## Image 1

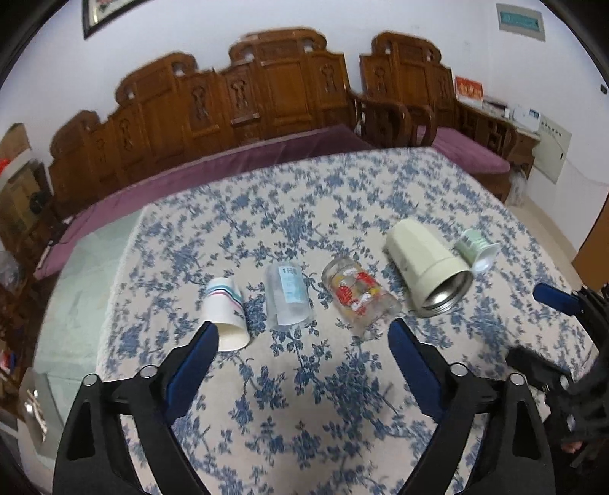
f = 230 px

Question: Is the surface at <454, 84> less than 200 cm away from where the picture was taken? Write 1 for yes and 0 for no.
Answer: 1

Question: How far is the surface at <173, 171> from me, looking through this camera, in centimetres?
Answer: About 104.3 cm.

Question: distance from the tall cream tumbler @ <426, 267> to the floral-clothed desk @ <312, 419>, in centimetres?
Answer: About 23.1 cm.

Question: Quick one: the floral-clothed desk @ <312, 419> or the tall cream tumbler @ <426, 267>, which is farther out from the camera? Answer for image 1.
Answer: The tall cream tumbler.

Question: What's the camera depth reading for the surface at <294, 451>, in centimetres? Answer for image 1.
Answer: About 19.9 cm.

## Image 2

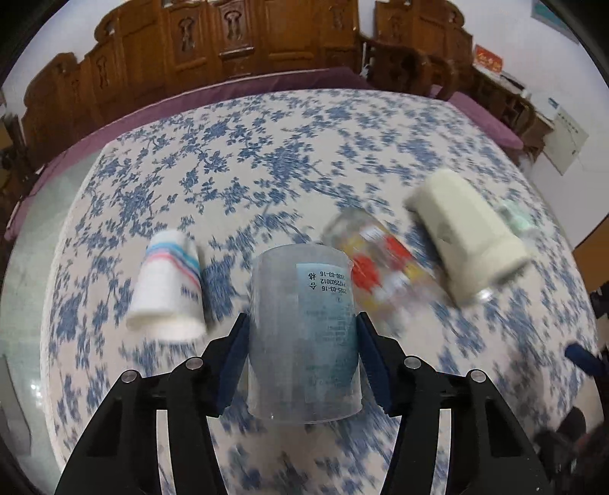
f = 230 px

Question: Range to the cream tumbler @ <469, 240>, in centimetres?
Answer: About 16.7 cm.

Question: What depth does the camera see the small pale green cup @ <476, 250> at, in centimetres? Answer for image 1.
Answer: About 30.2 cm.

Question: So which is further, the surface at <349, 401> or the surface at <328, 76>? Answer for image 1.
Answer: The surface at <328, 76>.

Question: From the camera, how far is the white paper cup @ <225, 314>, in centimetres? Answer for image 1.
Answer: About 26.4 cm.

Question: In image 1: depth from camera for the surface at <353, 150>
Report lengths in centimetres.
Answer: About 92.3 cm.

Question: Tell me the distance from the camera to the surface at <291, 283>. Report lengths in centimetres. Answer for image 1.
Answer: About 29.6 cm.

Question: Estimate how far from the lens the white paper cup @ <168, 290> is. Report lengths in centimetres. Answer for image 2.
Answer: About 15.1 cm.

